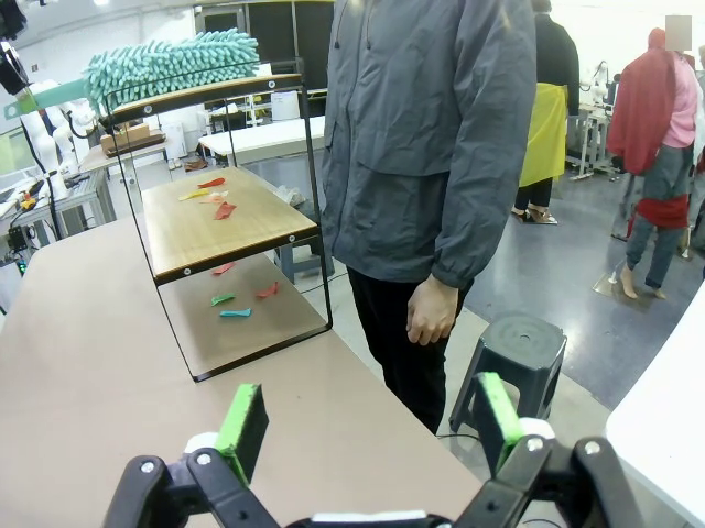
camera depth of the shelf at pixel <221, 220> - 0.52 m
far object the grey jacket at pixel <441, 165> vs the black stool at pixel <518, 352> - the black stool
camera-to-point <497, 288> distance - 2.07 m
